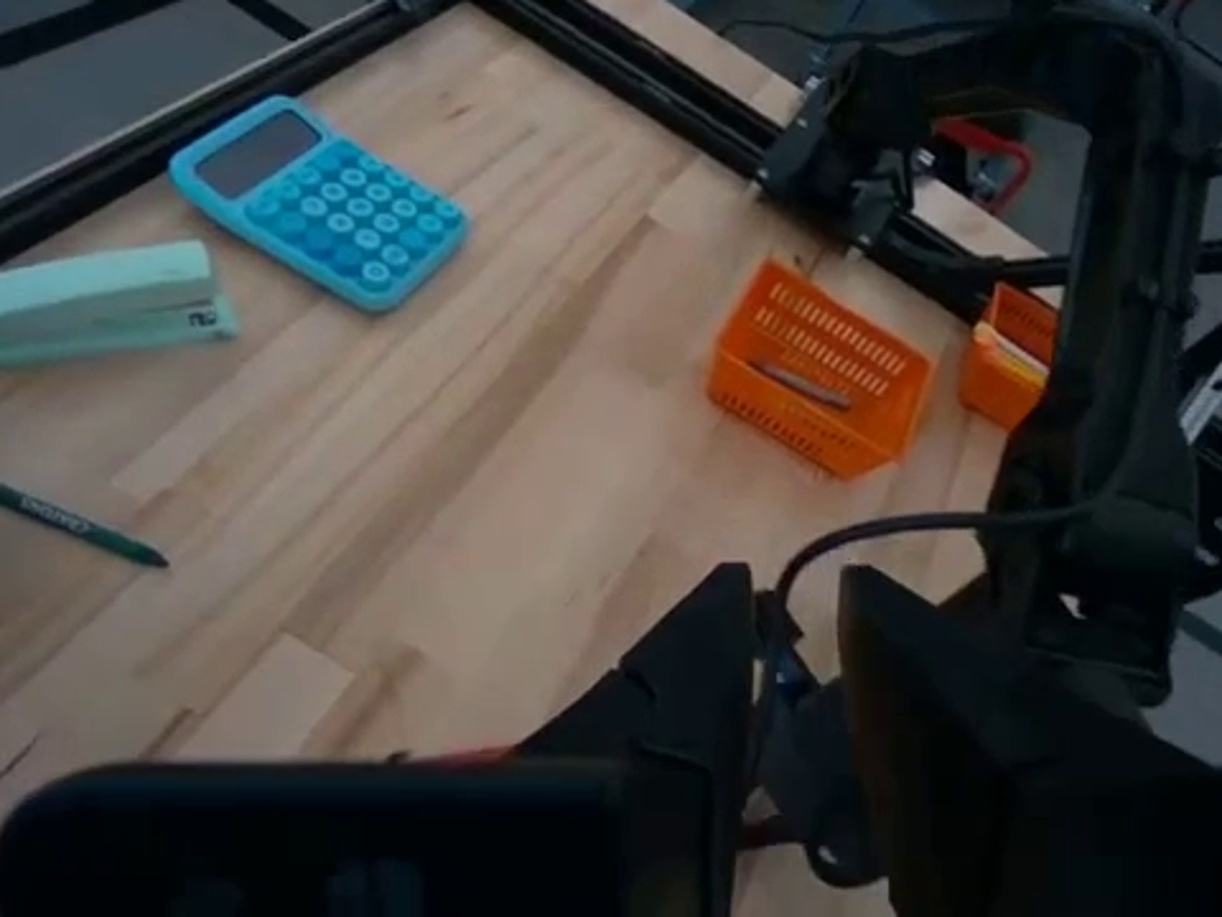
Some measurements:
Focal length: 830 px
Which is at less depth: the blue calculator or the black pen @ (31, 508)?
1: the blue calculator
2: the black pen
2

What's the end-to-end length of the blue calculator?
1: 6.3 in
2: 25.3 in
3: 12.6 in
1

